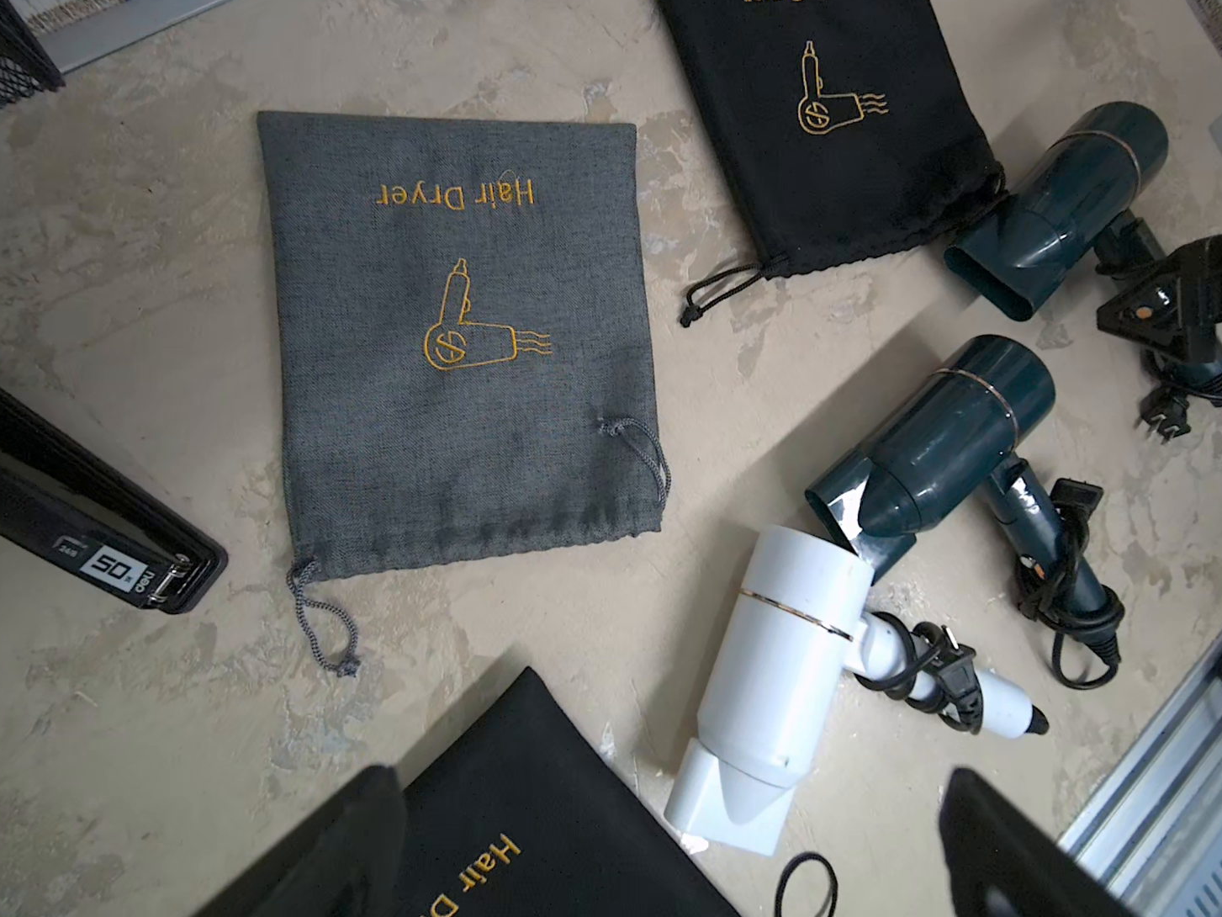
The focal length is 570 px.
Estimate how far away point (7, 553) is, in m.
0.274
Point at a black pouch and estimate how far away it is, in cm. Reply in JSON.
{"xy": [849, 140], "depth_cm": 39.5}
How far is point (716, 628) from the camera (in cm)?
34.7
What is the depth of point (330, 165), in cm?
31.7
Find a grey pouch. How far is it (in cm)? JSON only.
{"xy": [468, 389], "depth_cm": 32.4}
